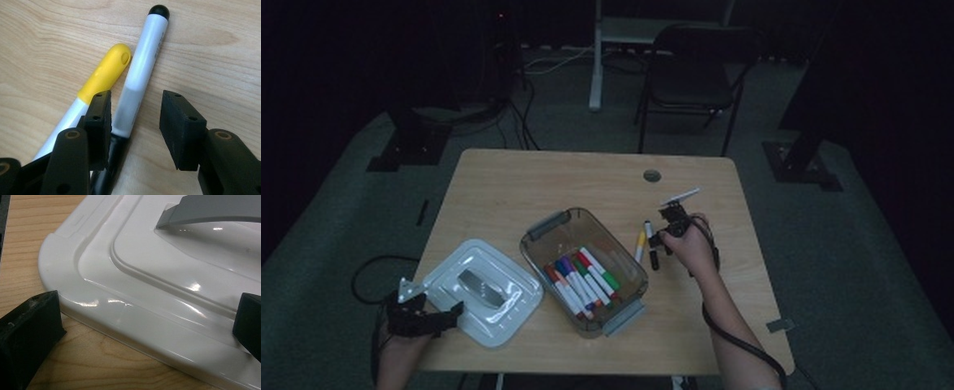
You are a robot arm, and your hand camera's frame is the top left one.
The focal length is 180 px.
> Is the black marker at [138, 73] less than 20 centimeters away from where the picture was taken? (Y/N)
Y
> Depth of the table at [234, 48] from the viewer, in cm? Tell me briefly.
From the viewpoint of this photo, the table at [234, 48] is 12.2 centimeters away.
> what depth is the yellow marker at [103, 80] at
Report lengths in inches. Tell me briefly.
The distance from the camera to the yellow marker at [103, 80] is 4.7 inches.
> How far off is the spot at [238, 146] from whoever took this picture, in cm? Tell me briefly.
The camera sees the spot at [238, 146] at a depth of 6.5 centimeters.
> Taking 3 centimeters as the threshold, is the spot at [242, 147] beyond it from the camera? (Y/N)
Y
